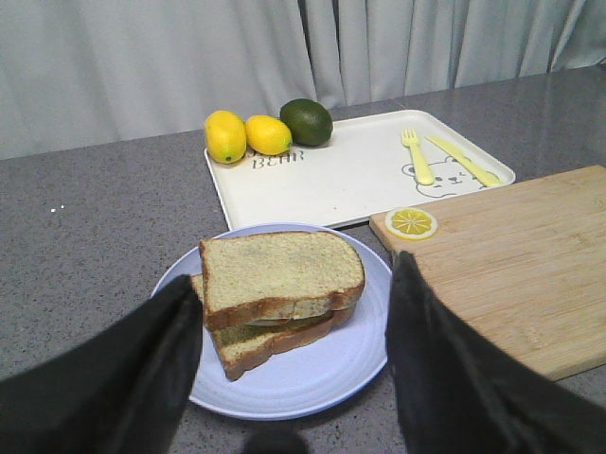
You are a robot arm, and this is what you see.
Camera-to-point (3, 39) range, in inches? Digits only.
24.8
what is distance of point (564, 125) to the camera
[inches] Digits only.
29.8
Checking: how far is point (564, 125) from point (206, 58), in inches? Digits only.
23.0
